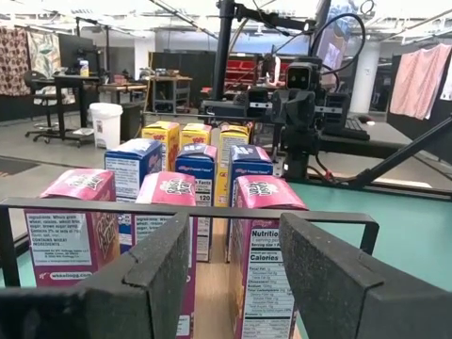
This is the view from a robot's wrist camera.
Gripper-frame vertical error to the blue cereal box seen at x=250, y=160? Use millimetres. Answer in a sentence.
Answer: Move 40 millimetres down.
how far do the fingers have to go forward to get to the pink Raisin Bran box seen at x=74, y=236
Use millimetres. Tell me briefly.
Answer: 71 millimetres forward.
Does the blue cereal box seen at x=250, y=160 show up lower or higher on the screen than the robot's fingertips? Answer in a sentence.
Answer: The blue cereal box seen at x=250, y=160 is higher in the photo.
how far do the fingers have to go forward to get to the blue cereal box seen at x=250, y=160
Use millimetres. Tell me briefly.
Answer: 205 millimetres forward.
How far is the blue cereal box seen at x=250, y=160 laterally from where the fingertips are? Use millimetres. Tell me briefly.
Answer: Probably 32 millimetres to the right.
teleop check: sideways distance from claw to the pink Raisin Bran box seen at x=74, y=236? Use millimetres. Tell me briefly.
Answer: Looks like 95 millimetres to the left.
